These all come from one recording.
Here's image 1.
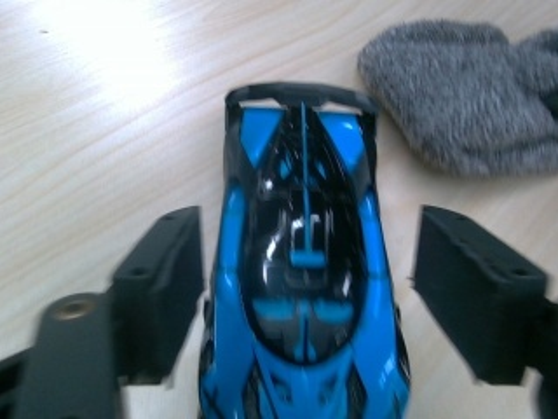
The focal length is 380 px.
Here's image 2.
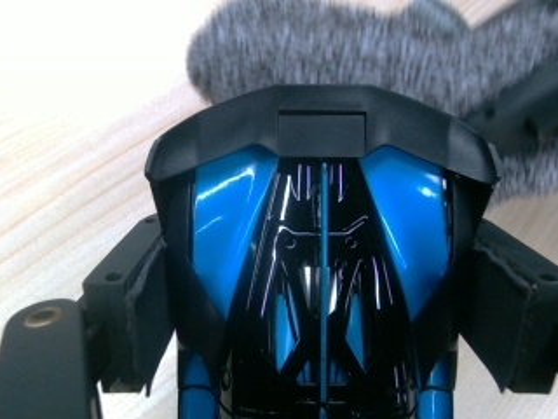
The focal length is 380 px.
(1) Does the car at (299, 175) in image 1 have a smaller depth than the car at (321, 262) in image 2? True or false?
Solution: false
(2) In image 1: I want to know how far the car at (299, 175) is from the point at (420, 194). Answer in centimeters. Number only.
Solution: 7.5
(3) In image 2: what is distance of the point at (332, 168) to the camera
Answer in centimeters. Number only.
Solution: 7.3
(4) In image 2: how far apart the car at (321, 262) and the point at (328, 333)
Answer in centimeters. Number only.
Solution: 1.4
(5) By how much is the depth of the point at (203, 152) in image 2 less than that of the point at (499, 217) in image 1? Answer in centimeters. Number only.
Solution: 11.6
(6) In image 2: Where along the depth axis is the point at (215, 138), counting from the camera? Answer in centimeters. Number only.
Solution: 6.9
